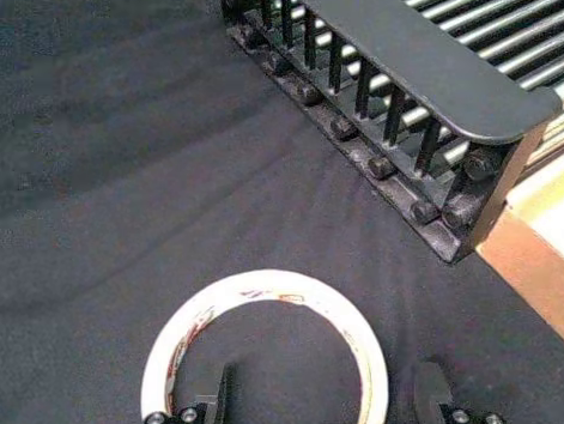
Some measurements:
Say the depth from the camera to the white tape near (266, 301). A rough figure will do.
8 inches
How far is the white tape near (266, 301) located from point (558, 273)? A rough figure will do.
5 inches
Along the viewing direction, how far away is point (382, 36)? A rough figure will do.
6 inches
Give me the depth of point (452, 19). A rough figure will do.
12 inches
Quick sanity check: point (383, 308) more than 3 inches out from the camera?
Yes
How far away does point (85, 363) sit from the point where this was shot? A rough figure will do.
8 inches
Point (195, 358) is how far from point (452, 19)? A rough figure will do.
10 inches
